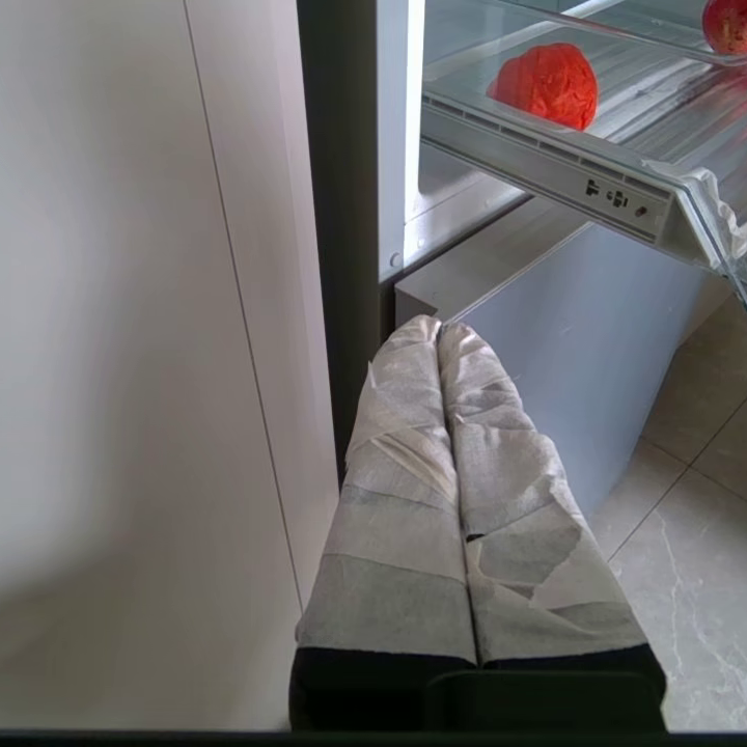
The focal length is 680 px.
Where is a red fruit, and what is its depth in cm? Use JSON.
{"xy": [545, 84], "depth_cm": 45.9}
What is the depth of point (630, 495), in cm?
130.5
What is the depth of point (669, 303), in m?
0.87
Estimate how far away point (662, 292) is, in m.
0.82
